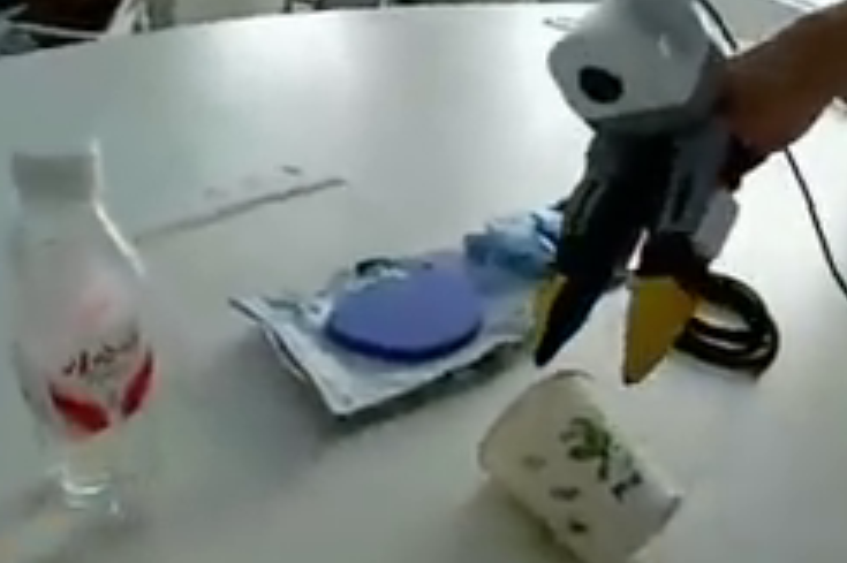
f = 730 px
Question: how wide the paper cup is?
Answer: 2.2 inches.

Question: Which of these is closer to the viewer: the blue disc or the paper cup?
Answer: The paper cup.

